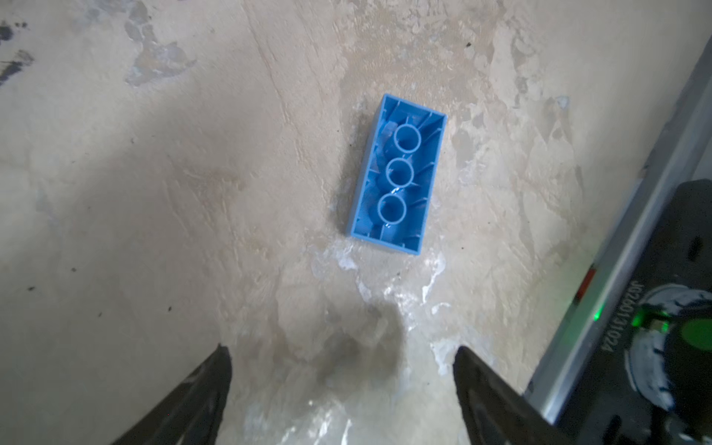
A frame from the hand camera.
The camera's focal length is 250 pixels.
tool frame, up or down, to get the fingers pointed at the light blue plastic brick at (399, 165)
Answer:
Up
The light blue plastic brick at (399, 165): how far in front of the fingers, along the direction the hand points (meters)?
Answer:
0.050 m
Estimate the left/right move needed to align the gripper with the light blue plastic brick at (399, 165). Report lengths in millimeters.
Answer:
Right 28 mm
